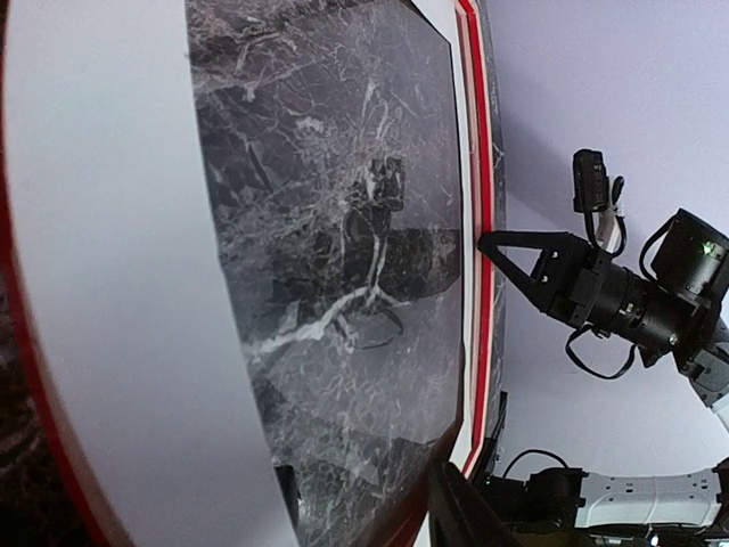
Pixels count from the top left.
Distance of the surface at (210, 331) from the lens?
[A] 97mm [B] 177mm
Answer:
A
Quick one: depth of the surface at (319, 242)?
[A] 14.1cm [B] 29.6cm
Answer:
A
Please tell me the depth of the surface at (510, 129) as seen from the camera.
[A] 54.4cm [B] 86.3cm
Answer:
A
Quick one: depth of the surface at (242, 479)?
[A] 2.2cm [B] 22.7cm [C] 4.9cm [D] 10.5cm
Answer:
D
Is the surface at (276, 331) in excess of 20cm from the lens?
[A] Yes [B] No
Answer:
B
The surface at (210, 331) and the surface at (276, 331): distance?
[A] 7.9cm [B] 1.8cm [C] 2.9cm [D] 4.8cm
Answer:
C
